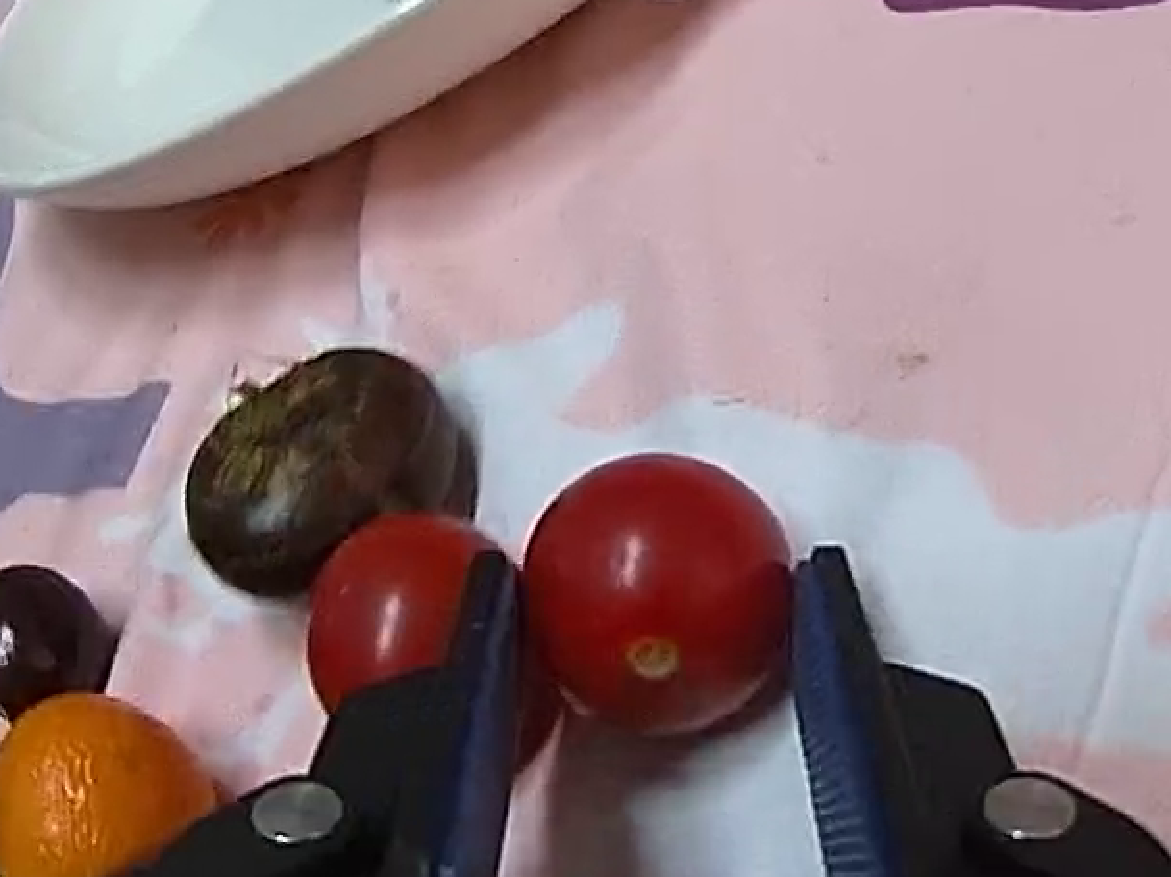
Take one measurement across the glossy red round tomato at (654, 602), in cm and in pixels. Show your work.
Actual size ≈ 2.9 cm
Endpoints: (642, 734), (669, 455)
Size in the image = √((669 − 642)² + (734 − 455)²) = 280 px
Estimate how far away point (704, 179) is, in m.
0.185
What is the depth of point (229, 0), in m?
0.305
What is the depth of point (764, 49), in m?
0.198
